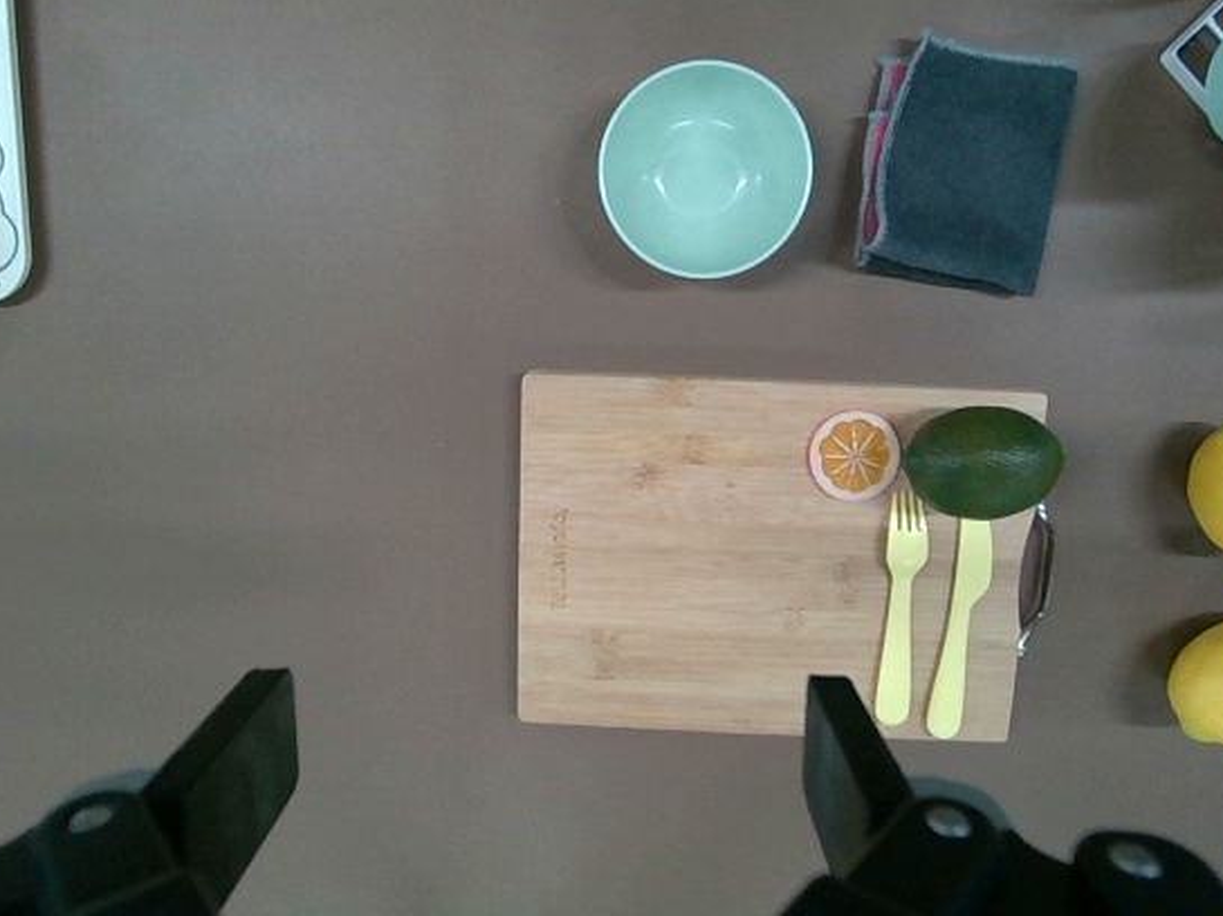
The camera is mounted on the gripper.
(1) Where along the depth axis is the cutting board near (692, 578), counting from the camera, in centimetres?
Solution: 56.2 centimetres
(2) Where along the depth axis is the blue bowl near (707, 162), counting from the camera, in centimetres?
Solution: 51.9 centimetres
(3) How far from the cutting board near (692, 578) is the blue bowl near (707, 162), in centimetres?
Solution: 26.2 centimetres
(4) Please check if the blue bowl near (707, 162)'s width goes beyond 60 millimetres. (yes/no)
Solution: Yes
